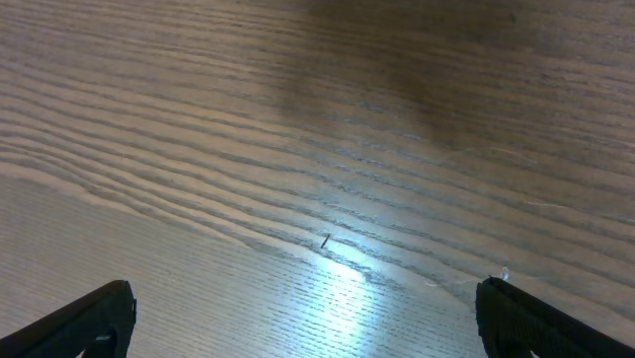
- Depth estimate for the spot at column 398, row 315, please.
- 200 millimeters
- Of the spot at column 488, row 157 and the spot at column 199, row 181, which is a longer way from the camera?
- The spot at column 199, row 181
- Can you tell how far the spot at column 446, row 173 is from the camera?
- 181 millimeters
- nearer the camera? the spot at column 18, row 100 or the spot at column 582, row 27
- The spot at column 582, row 27
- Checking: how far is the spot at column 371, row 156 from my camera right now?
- 188 millimeters
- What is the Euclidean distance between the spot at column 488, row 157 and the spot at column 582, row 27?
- 74 millimeters
